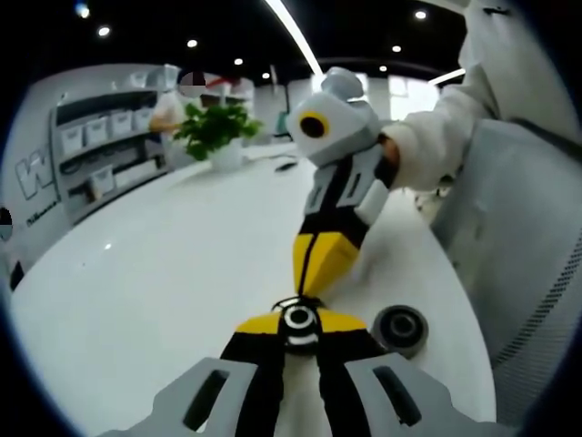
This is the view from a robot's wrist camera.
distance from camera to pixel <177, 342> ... 4.5 inches.
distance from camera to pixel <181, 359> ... 4.0 inches.
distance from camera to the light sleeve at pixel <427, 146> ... 7.0 inches.
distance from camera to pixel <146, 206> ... 18.1 inches.
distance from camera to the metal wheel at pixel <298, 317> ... 5.0 inches.
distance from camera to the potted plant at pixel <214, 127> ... 24.0 inches.
